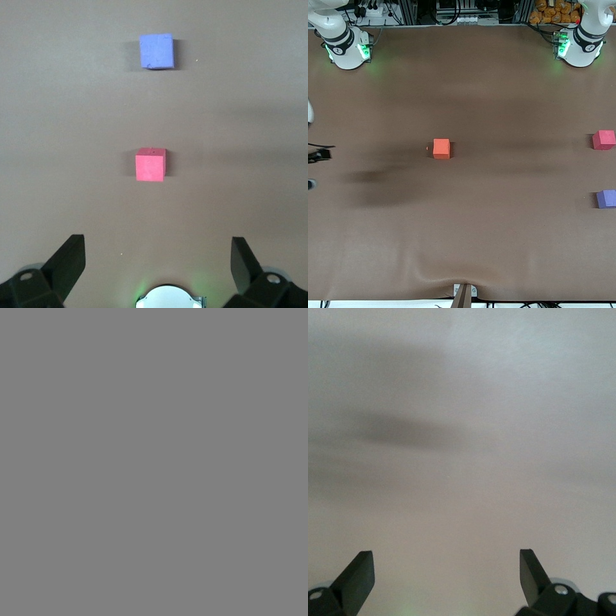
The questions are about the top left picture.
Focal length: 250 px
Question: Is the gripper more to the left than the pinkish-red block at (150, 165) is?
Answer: No

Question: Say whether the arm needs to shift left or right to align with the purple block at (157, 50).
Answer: Left!

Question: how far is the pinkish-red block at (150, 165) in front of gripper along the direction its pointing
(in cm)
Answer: The pinkish-red block at (150, 165): 37.6 cm.

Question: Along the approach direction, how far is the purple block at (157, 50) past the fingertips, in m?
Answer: 0.327 m from the fingertips.

